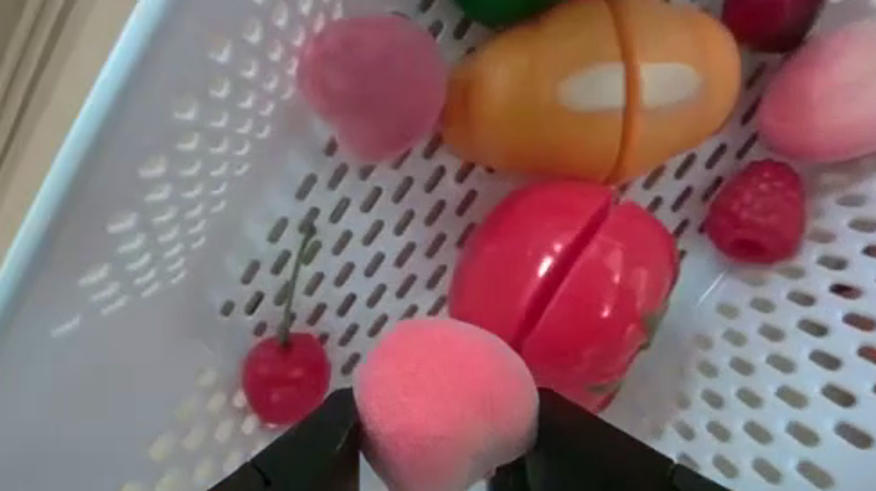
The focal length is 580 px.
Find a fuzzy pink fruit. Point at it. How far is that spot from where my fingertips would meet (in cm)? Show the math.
Where the fingertips would meet: pixel (453, 420), depth ≈ 11.0 cm
Fuzzy pink fruit: pixel (446, 407), depth ≈ 9.1 cm
Forward = object depth - fingertip depth = 9.1 - 11.0 = -1.9 cm
Right of the fingertips ≈ -0.3 cm
Down from the fingertips ≈ -0.5 cm
Total distance = √(forward² + right² + down²) = √((-1.9)² + (-0.3)² + (-0.5)²) = 2.0 cm
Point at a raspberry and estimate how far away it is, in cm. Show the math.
Pixel: (752, 216)
Opposite edges: (754, 162), (754, 263)
Size in the image = 263 - 162 = 101 px
Real size ≈ 2.7 cm
Depth = focal length × real size / size in the image = 580 × 2.7 / 101 = 15.5 cm
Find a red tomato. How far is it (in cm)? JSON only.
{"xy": [562, 285], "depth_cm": 11.9}
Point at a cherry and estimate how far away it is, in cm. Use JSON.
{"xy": [285, 378], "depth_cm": 15.9}
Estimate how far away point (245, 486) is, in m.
0.067
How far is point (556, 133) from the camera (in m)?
0.131
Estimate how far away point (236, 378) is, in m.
0.168
